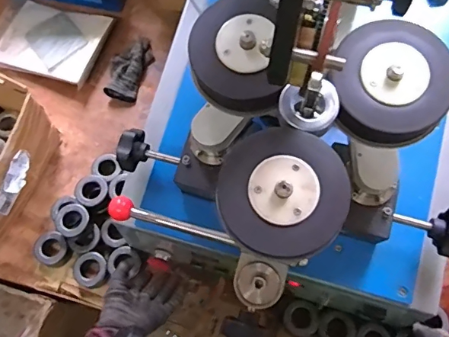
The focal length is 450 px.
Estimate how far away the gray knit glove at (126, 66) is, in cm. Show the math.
Edge pixels: (143, 37), (115, 98)
True size ≈ 15.0 cm
Size in pixels = √((143 − 115)² + (98 − 37)²) = 67 px
Distance = focal length × true size / size in pixels = 450 × 15.0 / 67 = 100.7 cm
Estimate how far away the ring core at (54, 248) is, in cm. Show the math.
Edge pixels: (33, 252), (71, 252)
True size ≈ 7.1 cm
Size in pixels = 71 − 33 = 38 px
Distance = focal length × true size / size in pixels = 450 × 7.1 / 38 = 84.1 cm
